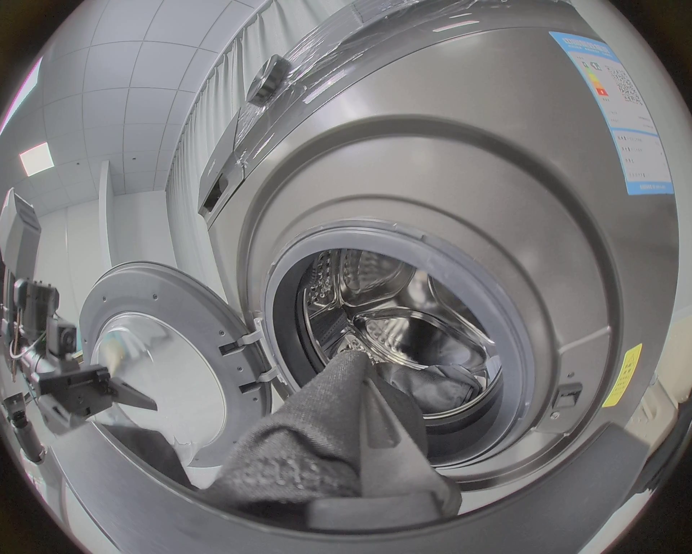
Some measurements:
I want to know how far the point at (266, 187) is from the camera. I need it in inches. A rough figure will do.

8 in

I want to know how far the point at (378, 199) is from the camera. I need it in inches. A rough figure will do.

5 in

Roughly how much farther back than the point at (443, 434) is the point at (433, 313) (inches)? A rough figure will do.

9 in

